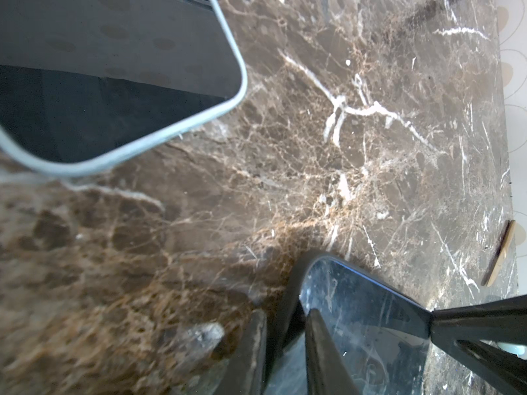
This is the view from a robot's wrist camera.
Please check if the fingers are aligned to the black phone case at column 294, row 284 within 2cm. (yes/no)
Yes
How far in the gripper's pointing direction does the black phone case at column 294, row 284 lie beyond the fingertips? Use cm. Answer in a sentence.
Along the tool axis, the black phone case at column 294, row 284 sits beyond the tool tip by 1.3cm.
